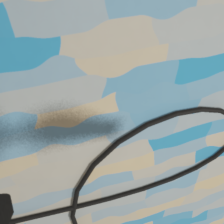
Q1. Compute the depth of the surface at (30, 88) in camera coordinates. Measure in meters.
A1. Roughly 0.158 meters.

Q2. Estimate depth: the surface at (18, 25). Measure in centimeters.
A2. Roughly 13.6 centimeters.

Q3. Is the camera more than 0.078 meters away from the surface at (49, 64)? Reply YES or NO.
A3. YES.

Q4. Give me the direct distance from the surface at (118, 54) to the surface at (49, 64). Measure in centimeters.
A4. Roughly 3.8 centimeters.

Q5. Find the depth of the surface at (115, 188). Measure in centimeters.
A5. Roughly 23.6 centimeters.

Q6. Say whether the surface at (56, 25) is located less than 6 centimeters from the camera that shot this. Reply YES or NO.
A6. NO.

